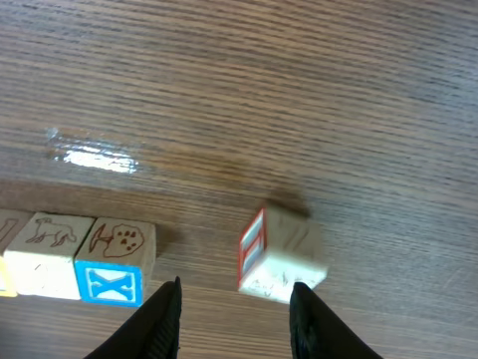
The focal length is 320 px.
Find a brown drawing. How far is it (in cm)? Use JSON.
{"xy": [50, 229], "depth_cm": 15.4}
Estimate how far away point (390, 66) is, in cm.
12.4
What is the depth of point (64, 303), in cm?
20.6
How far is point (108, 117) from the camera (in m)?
0.136
